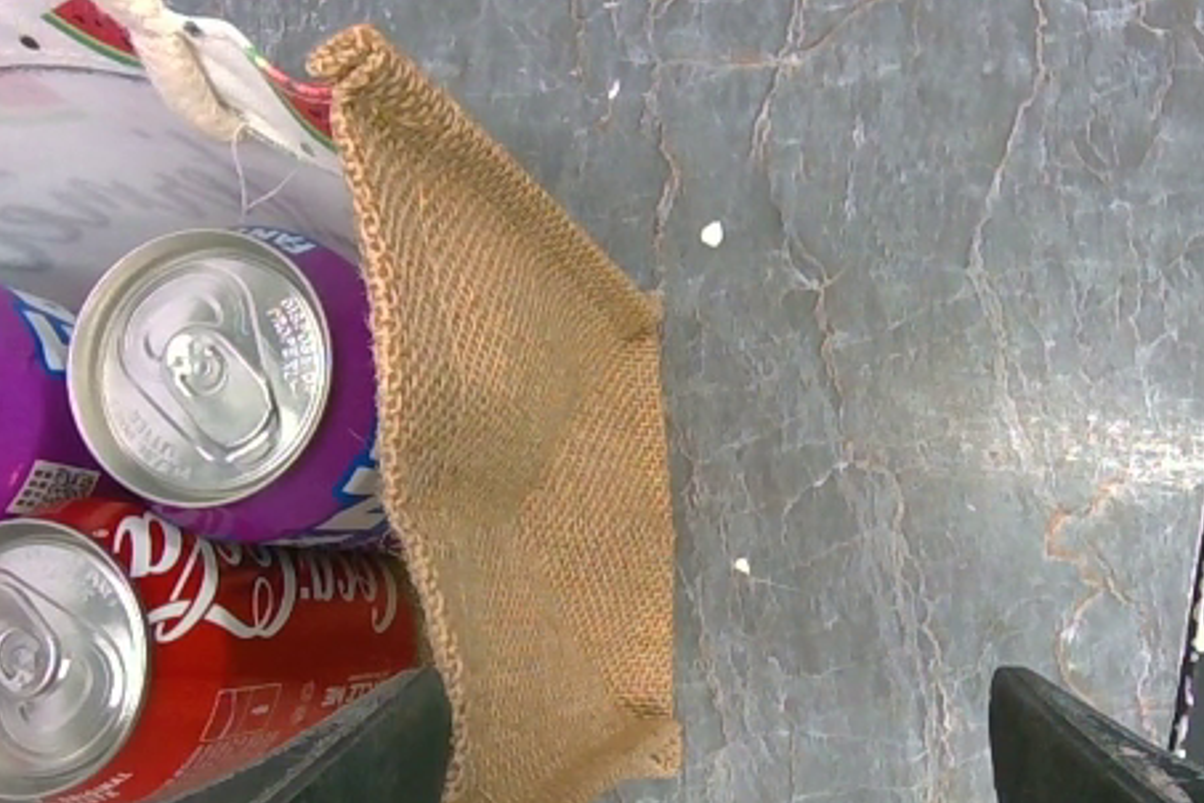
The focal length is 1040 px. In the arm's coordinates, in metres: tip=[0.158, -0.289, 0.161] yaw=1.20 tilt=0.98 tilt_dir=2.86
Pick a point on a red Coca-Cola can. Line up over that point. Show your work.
Red Coca-Cola can: pixel (97, 660)
Spot straight below the gripper: (795, 668)
Offset right in the picture ≈ -0.123 m
Offset up in the picture ≈ 0.005 m
Picture right, in the arm's axes = (cos(yaw), sin(yaw)) = (cos(1.20), sin(1.20)) = (0.362, 0.932)
Picture up, in the arm's axes = (-sin(yaw), cos(yaw)) = (-0.932, 0.362)
Move = offset right × picture right + offset up × picture up = -0.123 × (0.362, 0.932) + 0.005 × (-0.932, 0.362) = (-0.049, -0.113) m
Goal = tip + move = (0.158, -0.289) + (-0.049, -0.113) = (0.109, -0.402) m
Length of the move = √((-0.049)² + (-0.113)²) = 0.123 m
Lined up already (within 0.02 m)? 0.123 ≥ 0.02, so no
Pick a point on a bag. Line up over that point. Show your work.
Bag: pixel (57, 123)
Spot straight below the gripper: (795, 668)
Offset right in the picture ≈ -0.147 m
Offset up in the picture ≈ 0.119 m
Picture right, in the arm's axes = (cos(yaw), sin(yaw)) = (cos(1.20), sin(1.20)) = (0.362, 0.932)
Picture up, in the arm's axes = (-sin(yaw), cos(yaw)) = (-0.932, 0.362)
Move = offset right × picture right + offset up × picture up = -0.147 × (0.362, 0.932) + 0.119 × (-0.932, 0.362) = (-0.164, -0.094) m
Goal = tip + move = (0.158, -0.289) + (-0.164, -0.094) = (-0.006, -0.383) m
Length of the move = √((-0.164)² + (-0.094)²) = 0.189 m
Lined up already (within 0.02 m)? 0.189 ≥ 0.02, so no
